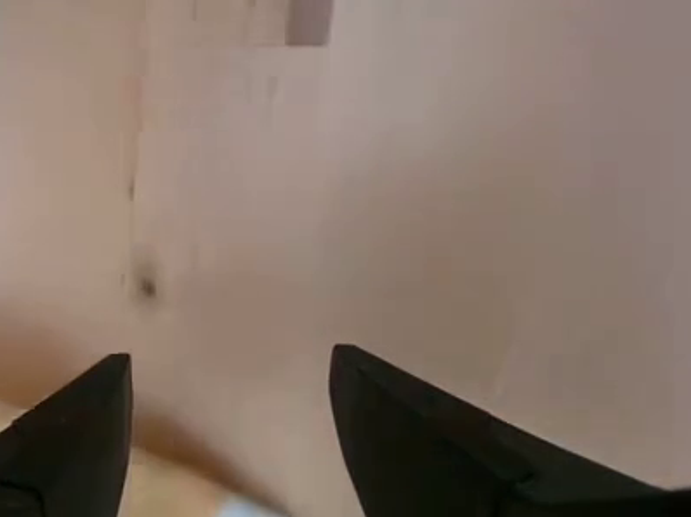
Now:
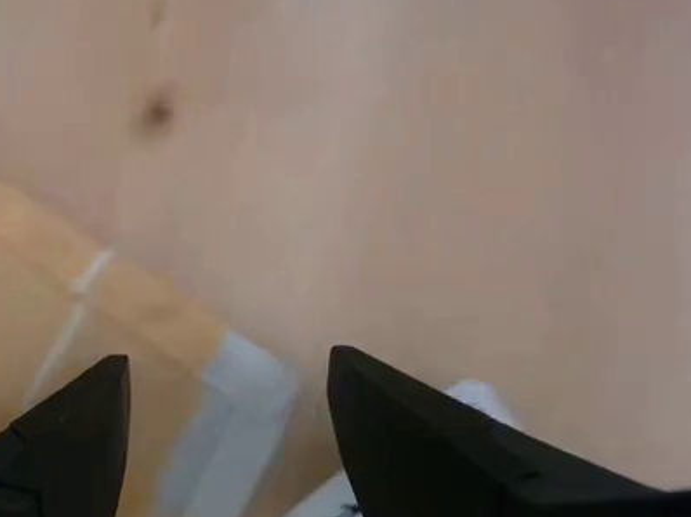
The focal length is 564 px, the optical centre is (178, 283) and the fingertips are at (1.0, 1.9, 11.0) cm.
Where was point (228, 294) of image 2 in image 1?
[231, 454]
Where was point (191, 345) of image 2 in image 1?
[196, 503]
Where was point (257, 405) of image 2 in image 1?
out of view
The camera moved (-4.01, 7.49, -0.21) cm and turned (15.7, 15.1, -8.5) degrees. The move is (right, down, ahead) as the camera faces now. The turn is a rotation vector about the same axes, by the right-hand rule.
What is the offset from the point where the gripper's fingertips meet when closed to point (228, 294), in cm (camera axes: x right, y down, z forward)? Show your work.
Same point in image 1: (231, 454)
Lens distortion: small
Corrected for the turn = (231, 454) rotated by (-15.7, -15.1, 8.5) degrees = (35, 644)
Disparity in y = 644 - 294 = 350 px
Pixels from centre = 644 - 283 = 361 px
Depth = (focal length * move down - pixels from centre * move ahead) / disparity = (564 * 7.49 - 361 * (-0.21)) / 350 = (4224.36 - (-75.81)) / 350 = 4300.17 / 350 = 12.3 cm
Right of the camera = (x - centre x) * depth / focal length = (228 - 178) * 12.3 / 564 = 1.1 cm
Down from the camera = (y - centre y) * depth / focal length = (294 - 283) * 12.3 / 564 = 0.2 cm
Offset = (right, down, depth) - fingertips = (1.1, 0.2, 12.3) - (1.0, 1.9, 11.0) = (0.1, -1.7, 1.3) cm
Is that point where the fingertips would close? no
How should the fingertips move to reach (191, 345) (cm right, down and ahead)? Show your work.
Same point in image 1: (196, 503)
Lens distortion: small
Corrected for the turn = (196, 503) rotated by (-15.7, -15.1, 8.5) degrees = (-19, 710)
Disparity in y = 710 - 345 = 365 px
Pixels from centre = 710 - 283 = 427 px
Depth = (focal length * move down - pixels from centre * move ahead) / disparity = (564 * 7.49 - 427 * (-0.21)) / 365 = (4224.36 - (-89.67)) / 365 = 4314.03 / 365 = 11.8 cm
Right of the camera = (x - centre x) * depth / focal length = (191 - 178) * 11.8 / 564 = 0.3 cm
Down from the camera = (y - centre y) * depth / focal length = (345 - 283) * 11.8 / 564 = 1.3 cm
Offset = (right, down, depth) - fingertips = (0.3, 1.3, 11.8) - (1.0, 1.9, 11.0) = (-0.7, -0.6, 0.8) cm
Is that point where the fingertips would close? maybe
